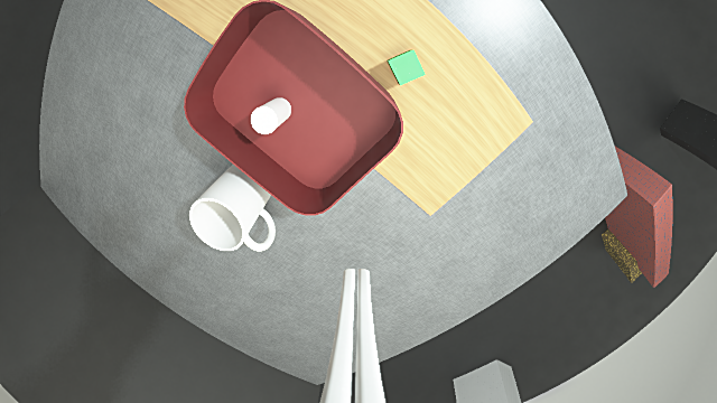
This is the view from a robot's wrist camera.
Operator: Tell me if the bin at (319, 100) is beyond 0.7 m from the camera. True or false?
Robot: false
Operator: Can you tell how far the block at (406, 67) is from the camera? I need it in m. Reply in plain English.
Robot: From the lens, the block at (406, 67) is about 0.261 m away.
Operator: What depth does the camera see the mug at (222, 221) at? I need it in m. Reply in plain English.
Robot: In camera coordinates, the mug at (222, 221) has a depth of 0.339 m.
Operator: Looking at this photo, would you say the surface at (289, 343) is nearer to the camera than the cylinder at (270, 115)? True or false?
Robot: false
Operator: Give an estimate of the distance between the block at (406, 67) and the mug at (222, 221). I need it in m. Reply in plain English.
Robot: The estimated distance from the mug at (222, 221) to the block at (406, 67) is 0.297 m.
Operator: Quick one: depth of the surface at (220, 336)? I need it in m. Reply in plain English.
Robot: Seen from the camera, the surface at (220, 336) lies at a depth of 0.620 m.
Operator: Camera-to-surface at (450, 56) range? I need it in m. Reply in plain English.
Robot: From where the picture was taken, the surface at (450, 56) is about 0.276 m away.
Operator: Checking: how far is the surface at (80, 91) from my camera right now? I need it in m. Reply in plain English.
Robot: The photo places the surface at (80, 91) at a depth of 0.287 m.
